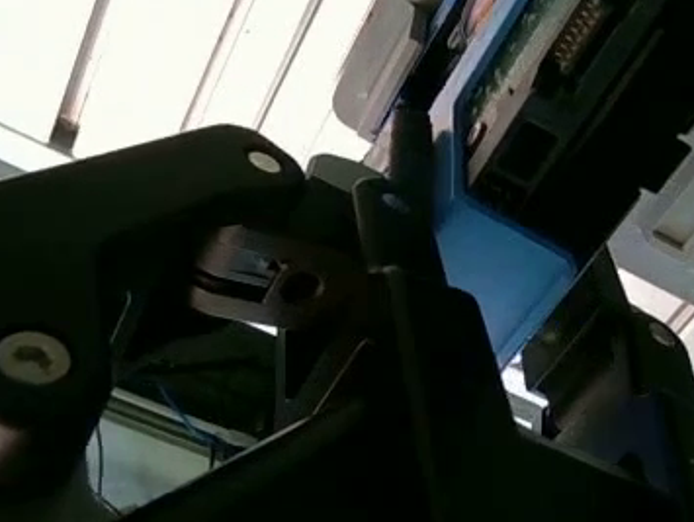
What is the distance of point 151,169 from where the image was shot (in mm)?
98

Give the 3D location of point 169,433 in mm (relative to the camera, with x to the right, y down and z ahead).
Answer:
(-288, 283, 1309)

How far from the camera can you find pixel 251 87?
10.58 inches

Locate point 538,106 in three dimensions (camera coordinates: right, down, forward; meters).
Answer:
(0.027, -0.021, 0.105)

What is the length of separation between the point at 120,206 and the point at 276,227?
0.02m

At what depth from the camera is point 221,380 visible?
135.7 centimetres

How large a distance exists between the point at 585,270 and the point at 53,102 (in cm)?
21.7

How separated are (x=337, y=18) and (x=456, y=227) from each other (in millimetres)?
159

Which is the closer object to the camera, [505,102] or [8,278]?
[8,278]

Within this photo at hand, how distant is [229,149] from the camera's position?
0.11 metres

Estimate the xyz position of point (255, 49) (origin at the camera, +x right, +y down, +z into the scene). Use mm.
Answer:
(-30, -70, 262)

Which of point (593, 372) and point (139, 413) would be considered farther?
point (139, 413)

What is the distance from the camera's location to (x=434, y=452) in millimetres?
71

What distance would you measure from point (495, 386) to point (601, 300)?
0.05 m

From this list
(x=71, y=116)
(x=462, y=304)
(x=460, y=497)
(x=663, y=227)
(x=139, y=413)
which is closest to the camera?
(x=460, y=497)

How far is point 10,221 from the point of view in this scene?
8.3 cm

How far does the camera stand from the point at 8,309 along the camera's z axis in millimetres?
73

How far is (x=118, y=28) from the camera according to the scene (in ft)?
0.87

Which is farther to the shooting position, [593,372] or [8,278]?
[593,372]

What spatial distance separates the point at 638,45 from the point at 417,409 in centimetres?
5.7

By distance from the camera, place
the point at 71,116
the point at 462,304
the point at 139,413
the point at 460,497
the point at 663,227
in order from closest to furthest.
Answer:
the point at 460,497, the point at 462,304, the point at 663,227, the point at 71,116, the point at 139,413

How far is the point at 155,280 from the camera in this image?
0.10 m
